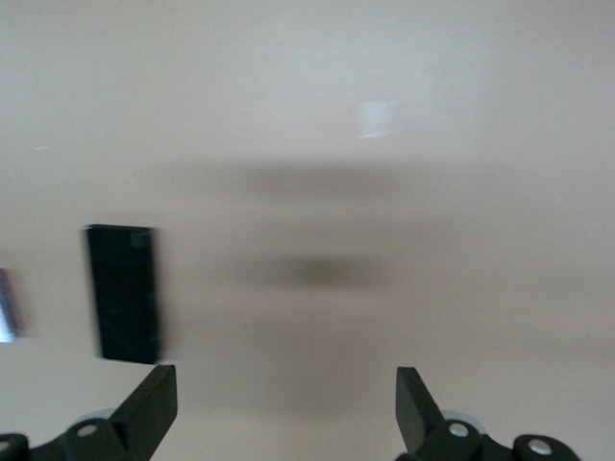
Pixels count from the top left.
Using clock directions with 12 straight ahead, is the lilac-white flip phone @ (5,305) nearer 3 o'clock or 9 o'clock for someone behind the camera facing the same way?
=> 9 o'clock
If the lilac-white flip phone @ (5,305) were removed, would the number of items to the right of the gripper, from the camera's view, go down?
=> no
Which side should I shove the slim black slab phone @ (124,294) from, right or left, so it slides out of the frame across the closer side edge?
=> right
